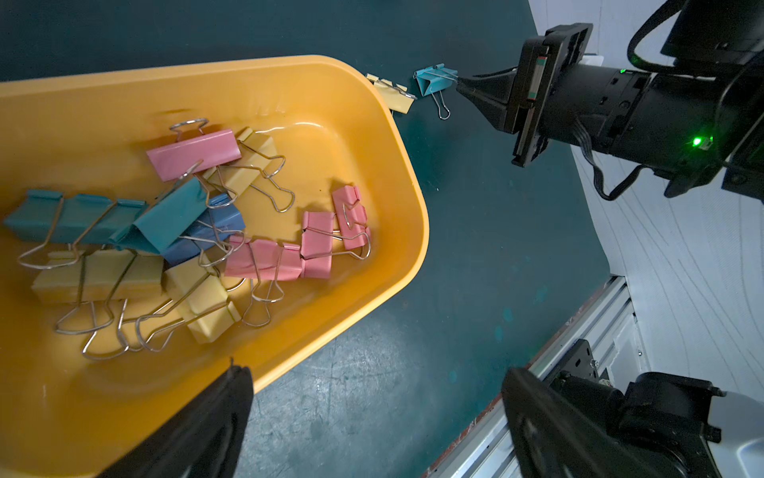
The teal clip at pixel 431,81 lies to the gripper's right.
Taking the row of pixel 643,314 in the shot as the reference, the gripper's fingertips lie below it.
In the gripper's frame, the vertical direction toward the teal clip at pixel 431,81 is up.
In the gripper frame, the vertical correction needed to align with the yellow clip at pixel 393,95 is 8 cm up.
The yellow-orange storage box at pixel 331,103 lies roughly 19 cm from the fingertips.
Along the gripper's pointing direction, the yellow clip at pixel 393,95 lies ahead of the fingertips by 23 cm.
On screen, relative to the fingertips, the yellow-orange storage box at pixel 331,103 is higher.
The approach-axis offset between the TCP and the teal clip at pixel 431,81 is 28 cm.
